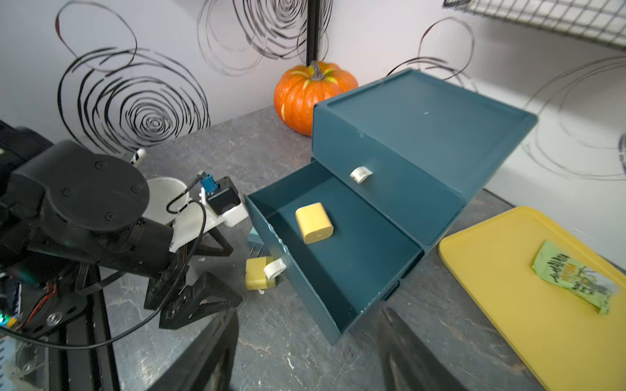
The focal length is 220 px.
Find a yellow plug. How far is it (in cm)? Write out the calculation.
Pixel: (316, 228)
Opposite edges: (309, 205), (320, 240)
Apparent size = sqrt((320 - 309)^2 + (240 - 205)^2) = 37 px
Real size: about 4.9 cm
Distance = focal length * real size / apparent size = 220 * 4.9 / 37 = 29.1 cm
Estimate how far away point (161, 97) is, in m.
0.582
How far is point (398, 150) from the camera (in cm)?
21.1
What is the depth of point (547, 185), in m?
0.450
